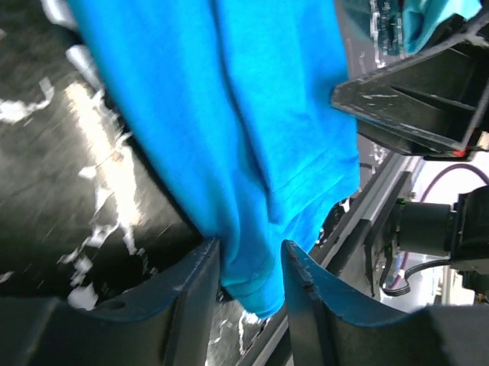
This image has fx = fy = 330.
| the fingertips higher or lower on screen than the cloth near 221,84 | Lower. |
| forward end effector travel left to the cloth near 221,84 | 0.046 meters. |
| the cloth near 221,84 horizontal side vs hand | Left. |
